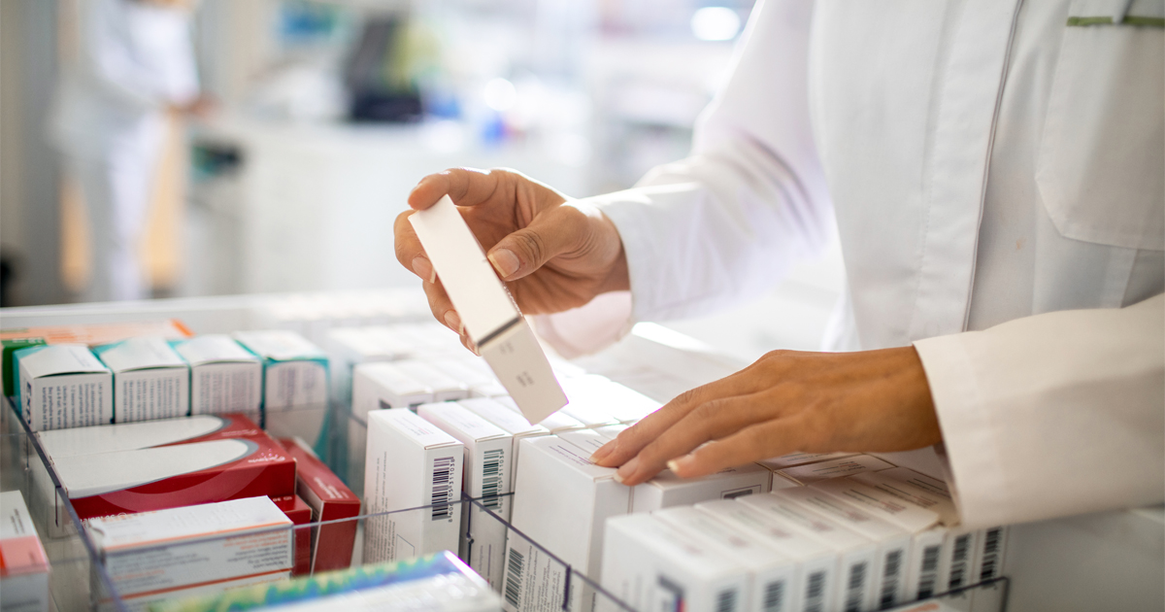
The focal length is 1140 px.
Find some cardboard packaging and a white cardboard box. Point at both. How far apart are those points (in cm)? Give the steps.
Cardboard packaging: at (175, 476), depth ≈ 58.7 cm
White cardboard box: at (488, 310), depth ≈ 53.8 cm
Difference in the image plane ≈ 18.6 cm
Depth difference = 58.7 − 53.8 = 4.9 cm
Distance = √(difference in the image plane² + depth difference²) = √(18.6² + 4.9²) = 19.2 cm
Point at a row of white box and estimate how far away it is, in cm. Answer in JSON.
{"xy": [169, 379], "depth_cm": 66.9}
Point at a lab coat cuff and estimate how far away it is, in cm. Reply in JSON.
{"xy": [967, 430], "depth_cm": 53.0}
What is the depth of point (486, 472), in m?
0.584
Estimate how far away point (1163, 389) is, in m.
0.533
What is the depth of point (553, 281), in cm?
74.1
